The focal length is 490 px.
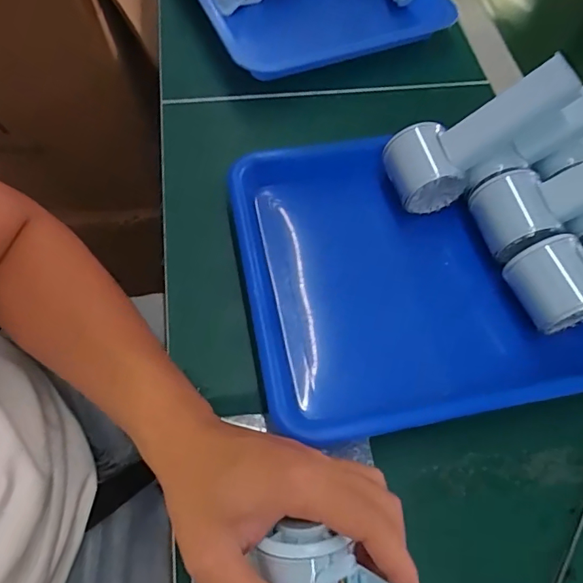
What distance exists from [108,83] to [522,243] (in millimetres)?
442

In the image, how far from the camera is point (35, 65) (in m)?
0.49

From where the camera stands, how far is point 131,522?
0.45 m

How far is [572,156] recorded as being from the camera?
0.40 meters

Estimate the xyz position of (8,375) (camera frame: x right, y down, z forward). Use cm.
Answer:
(-22.4, 6.6, 38.3)

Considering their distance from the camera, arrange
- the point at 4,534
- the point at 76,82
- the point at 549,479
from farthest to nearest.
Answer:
1. the point at 76,82
2. the point at 549,479
3. the point at 4,534

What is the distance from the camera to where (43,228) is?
13.72 inches

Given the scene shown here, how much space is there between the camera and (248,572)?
0.24 meters

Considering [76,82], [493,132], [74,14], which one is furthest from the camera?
[76,82]

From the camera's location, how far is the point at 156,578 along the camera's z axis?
45.6 cm

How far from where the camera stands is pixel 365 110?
52.1cm

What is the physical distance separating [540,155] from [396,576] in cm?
33.5

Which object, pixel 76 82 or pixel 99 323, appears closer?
pixel 99 323

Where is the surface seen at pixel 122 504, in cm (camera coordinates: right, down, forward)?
(-15.0, 18.9, 43.7)

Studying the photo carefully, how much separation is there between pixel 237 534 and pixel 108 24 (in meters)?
0.47

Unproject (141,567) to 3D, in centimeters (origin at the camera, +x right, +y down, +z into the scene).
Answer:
(-13.6, 25.0, 44.7)

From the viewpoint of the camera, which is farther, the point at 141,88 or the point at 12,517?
the point at 141,88

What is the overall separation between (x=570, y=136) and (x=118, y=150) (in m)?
0.47

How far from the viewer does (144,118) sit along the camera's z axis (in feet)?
1.80

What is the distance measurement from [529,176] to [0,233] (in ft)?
1.32

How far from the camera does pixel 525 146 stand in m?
0.39

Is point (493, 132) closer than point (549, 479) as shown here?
No

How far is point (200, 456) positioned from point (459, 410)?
0.17 meters
